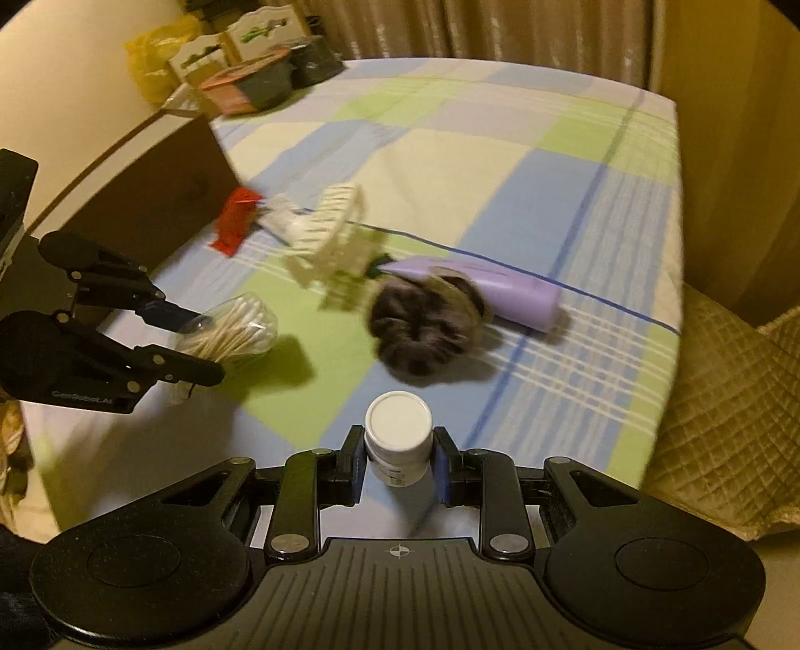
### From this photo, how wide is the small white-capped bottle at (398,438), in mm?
It measures about 23 mm.

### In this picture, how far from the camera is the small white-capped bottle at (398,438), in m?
0.12 m, roughly.

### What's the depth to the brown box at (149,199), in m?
It's 0.30 m away.

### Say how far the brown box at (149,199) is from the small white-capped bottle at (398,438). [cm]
Straight line: 37 cm.

